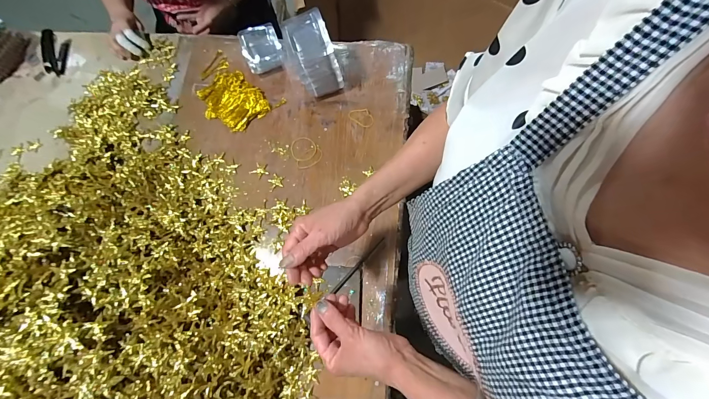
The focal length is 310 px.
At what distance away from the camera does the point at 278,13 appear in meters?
1.205

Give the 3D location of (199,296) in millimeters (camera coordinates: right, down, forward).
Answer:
(-261, 163, 526)

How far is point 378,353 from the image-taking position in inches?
12.49

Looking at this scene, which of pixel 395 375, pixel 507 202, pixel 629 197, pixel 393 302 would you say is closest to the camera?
pixel 629 197

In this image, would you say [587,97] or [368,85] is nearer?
[587,97]

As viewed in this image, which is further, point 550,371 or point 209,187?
point 209,187

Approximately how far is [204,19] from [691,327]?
3.495ft

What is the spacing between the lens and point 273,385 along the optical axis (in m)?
0.515

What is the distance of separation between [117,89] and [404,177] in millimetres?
729

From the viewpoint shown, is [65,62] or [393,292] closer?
[393,292]

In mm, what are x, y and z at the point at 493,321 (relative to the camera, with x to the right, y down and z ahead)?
(97, 86, 221)

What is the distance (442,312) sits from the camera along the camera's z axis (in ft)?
0.983

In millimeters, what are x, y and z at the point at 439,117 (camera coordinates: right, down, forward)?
(113, -110, 418)

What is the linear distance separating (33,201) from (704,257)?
0.915 metres

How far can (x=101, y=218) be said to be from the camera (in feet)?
1.789

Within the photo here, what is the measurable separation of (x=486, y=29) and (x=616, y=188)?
1.376m

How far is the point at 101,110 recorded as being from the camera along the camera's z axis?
27.95 inches

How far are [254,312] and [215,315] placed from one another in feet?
0.197

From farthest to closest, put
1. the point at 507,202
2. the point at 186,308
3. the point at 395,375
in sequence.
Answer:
the point at 186,308
the point at 395,375
the point at 507,202

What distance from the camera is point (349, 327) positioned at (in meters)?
0.337

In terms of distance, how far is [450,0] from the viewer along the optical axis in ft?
3.943

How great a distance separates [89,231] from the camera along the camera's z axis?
0.526 m

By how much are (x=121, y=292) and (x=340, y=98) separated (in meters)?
0.536
